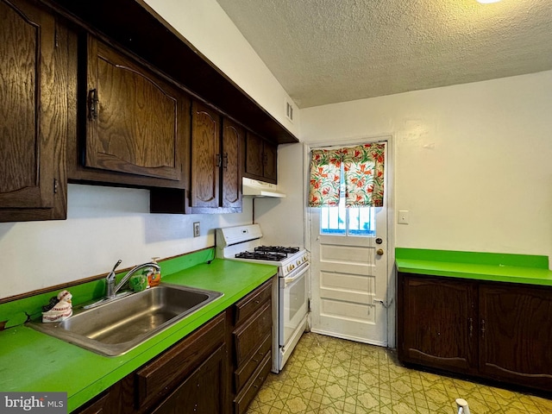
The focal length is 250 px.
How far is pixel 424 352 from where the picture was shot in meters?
2.07

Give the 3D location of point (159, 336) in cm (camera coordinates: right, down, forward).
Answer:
(-45, 50, 96)

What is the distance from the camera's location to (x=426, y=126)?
7.79ft

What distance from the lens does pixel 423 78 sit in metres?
2.20

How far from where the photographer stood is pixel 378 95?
2502 millimetres

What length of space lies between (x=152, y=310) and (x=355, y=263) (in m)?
1.92

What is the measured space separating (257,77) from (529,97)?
2.28 meters

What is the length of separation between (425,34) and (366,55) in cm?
38

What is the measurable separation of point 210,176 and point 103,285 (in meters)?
0.90

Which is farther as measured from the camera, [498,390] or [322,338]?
[322,338]

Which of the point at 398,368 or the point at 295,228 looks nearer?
the point at 398,368

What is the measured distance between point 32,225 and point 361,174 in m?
2.44

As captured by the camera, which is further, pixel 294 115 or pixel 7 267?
pixel 294 115

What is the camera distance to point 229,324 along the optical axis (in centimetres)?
143

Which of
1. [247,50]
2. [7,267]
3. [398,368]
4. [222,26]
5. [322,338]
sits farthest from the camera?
[322,338]

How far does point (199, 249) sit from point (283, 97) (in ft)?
5.26

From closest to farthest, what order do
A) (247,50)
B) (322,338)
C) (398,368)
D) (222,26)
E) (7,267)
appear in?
(7,267), (222,26), (247,50), (398,368), (322,338)

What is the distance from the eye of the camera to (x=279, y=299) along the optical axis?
2020 mm

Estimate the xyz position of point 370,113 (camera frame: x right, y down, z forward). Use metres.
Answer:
(0.97, -0.96, 2.56)

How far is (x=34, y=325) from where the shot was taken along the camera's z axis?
3.39 feet

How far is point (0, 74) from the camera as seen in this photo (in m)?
0.76

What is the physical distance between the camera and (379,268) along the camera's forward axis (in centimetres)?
251

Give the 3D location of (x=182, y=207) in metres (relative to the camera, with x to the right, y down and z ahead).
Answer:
(-0.58, 0.00, 1.55)
